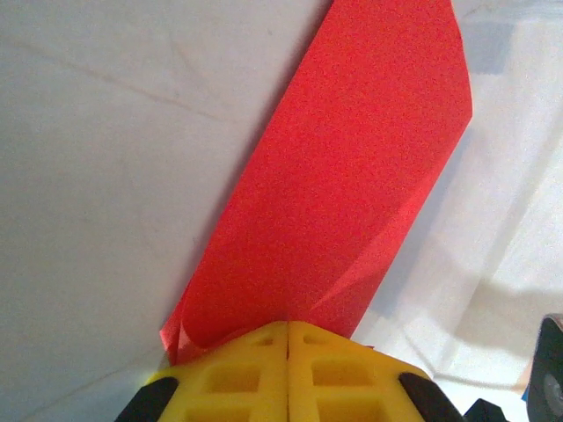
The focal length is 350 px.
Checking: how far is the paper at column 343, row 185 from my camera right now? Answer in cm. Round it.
9
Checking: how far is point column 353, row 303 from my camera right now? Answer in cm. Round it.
12
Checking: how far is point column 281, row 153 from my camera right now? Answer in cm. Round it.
7
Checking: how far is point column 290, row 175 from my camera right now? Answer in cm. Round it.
7
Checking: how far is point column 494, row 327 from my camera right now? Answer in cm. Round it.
60
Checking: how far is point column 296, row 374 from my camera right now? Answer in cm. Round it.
6
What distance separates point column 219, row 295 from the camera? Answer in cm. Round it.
7
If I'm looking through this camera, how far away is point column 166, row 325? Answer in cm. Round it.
6
